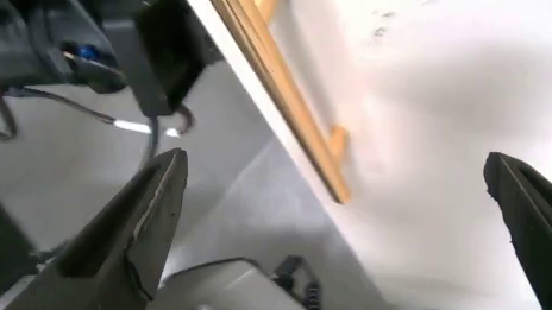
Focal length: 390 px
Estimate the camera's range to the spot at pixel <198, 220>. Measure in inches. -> 37.3 in.
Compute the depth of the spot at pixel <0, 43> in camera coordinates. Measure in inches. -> 9.6 in.
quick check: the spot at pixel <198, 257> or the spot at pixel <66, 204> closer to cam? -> The spot at pixel <66, 204>.
